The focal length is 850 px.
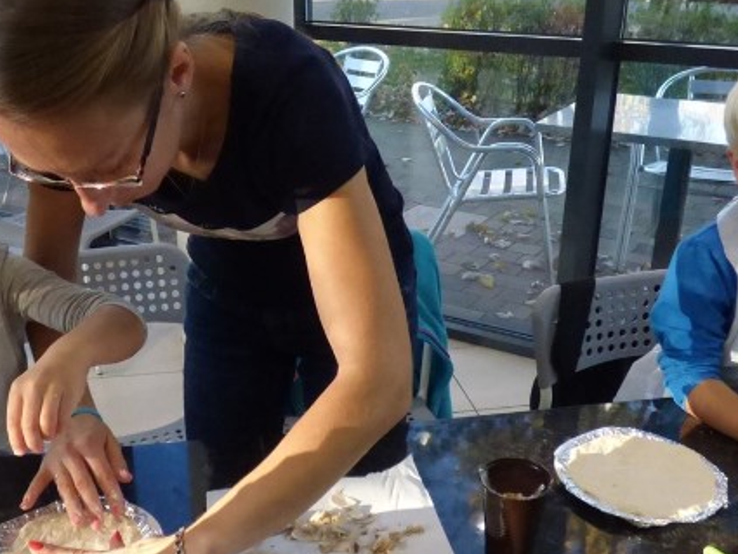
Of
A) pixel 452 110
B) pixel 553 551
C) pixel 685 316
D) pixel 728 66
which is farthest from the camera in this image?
pixel 452 110

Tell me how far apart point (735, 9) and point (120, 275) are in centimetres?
190

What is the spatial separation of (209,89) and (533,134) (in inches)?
83.5

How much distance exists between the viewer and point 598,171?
277 centimetres

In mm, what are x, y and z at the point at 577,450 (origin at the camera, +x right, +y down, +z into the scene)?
(262, 221, 1094)

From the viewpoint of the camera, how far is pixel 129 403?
273 cm

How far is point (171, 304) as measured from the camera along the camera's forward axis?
1.60 m

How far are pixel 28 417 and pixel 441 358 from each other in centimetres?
74

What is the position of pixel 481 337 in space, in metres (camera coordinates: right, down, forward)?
(0.41, 0.23, 3.15)

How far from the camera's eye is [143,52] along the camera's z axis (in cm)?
84

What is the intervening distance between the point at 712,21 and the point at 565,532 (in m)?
2.00

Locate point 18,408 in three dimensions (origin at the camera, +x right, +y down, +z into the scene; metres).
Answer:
(-0.42, 0.16, 0.98)

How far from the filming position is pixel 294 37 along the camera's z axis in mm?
1044

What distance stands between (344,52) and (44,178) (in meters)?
2.34

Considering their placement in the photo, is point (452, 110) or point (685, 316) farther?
point (452, 110)

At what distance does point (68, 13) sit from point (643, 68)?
2218 mm

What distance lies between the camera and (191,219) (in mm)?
1157

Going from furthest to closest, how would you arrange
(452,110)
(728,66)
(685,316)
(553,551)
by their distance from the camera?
(452,110) → (728,66) → (685,316) → (553,551)

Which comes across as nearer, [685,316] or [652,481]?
[652,481]

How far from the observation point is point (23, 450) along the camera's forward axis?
995 millimetres

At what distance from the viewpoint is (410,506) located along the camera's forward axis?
1000 mm

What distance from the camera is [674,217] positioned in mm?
2903

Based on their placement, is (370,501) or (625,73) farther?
(625,73)
